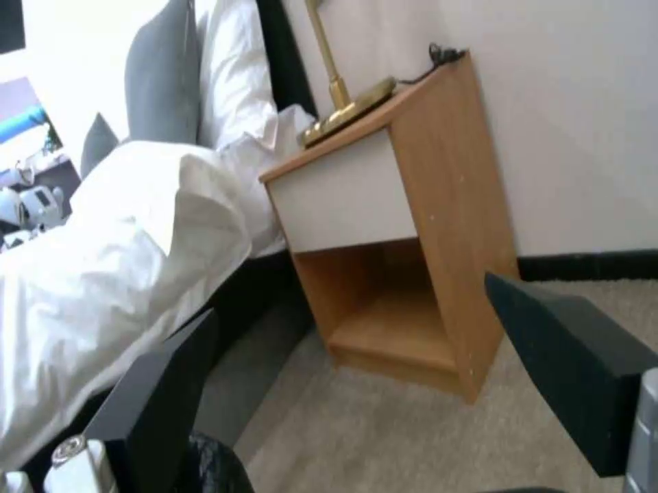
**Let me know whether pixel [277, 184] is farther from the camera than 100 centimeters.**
no

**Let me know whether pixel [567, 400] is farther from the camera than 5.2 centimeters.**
yes

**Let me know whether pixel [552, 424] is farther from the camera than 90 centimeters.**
no

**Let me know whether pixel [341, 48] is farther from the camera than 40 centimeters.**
yes

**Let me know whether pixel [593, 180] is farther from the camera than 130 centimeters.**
no

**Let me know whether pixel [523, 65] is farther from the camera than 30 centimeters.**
yes

